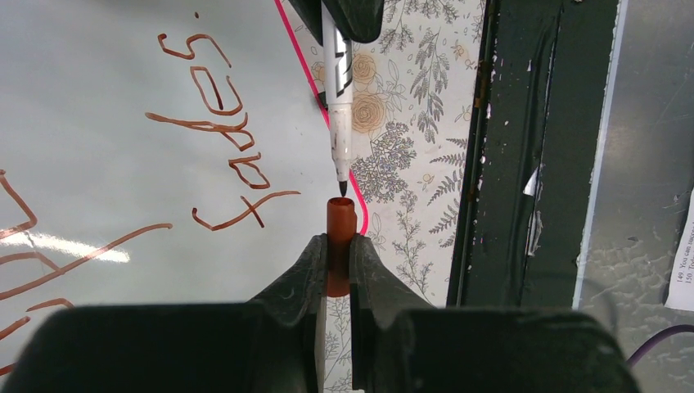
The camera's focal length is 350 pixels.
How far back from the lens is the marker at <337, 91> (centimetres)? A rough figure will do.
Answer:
12
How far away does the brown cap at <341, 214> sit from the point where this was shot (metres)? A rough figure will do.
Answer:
0.14
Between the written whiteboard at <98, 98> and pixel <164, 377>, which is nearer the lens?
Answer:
pixel <164, 377>
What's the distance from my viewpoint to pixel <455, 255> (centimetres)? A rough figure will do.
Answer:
37
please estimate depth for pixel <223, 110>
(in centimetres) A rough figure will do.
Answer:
24
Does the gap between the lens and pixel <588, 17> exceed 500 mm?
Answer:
no
